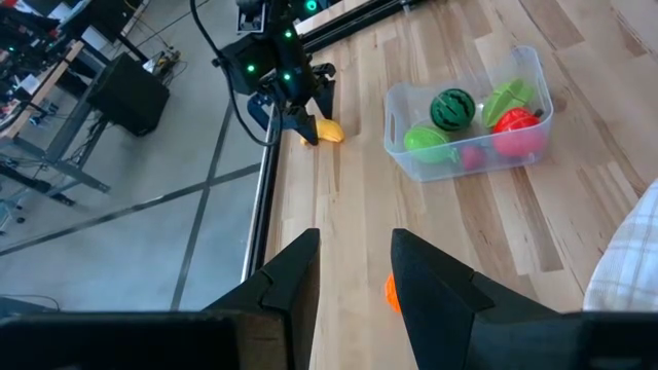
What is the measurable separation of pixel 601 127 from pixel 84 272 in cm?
312.5

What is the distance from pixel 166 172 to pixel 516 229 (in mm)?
2784

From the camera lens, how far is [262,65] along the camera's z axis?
1.624 feet

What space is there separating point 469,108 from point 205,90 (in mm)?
3147

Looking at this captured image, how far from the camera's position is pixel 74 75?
10.444ft

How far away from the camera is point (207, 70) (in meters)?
3.380

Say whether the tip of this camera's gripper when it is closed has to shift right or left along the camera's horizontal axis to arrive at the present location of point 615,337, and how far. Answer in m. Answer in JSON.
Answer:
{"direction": "right", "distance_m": 0.021}

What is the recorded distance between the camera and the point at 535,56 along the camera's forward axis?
0.432 metres

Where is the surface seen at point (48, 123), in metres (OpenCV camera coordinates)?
(-2.683, -0.605, 3.126)

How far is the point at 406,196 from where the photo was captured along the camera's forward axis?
0.490 meters

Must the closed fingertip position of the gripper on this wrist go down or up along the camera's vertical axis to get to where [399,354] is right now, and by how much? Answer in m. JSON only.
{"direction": "down", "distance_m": 0.175}

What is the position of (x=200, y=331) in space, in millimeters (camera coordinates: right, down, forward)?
(-14, 16, 36)

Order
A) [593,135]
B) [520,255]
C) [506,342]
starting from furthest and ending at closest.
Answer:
[593,135]
[520,255]
[506,342]

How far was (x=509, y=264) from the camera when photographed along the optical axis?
1.237 ft

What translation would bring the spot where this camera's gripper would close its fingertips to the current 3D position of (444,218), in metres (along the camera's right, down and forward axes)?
(0.141, 0.022, 0.335)

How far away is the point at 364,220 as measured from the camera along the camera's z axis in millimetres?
505

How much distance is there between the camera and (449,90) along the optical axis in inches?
18.12

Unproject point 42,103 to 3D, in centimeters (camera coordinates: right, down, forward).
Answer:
(-261.5, -76.4, 298.2)

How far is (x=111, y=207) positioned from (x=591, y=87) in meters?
3.304

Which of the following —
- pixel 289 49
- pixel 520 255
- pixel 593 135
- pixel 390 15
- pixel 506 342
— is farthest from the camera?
pixel 390 15

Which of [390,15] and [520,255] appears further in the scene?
[390,15]

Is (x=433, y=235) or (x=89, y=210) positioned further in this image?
(x=89, y=210)

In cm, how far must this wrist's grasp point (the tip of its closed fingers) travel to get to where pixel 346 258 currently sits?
38.5

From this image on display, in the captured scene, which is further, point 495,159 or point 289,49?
point 289,49

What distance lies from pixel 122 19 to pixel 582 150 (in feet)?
14.413

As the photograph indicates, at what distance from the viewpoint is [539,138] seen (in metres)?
0.381

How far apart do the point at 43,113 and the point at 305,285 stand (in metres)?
3.782
